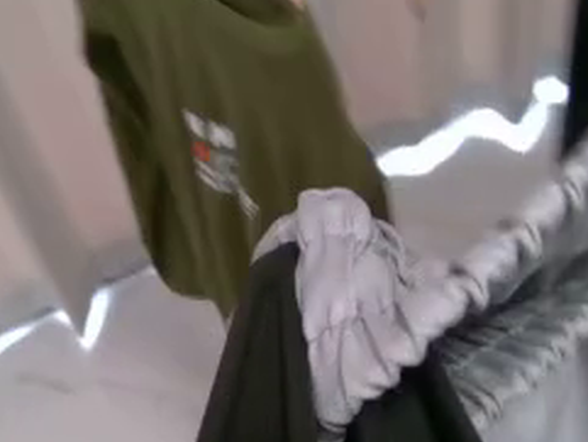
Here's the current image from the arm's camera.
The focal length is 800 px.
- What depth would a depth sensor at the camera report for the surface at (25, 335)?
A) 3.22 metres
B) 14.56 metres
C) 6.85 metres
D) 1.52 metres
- D
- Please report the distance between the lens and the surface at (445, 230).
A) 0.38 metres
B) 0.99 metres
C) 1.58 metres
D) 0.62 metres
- C
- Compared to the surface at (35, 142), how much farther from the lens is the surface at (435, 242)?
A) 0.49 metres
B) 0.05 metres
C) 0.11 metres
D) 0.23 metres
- D
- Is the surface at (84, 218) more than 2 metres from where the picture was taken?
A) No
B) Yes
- A
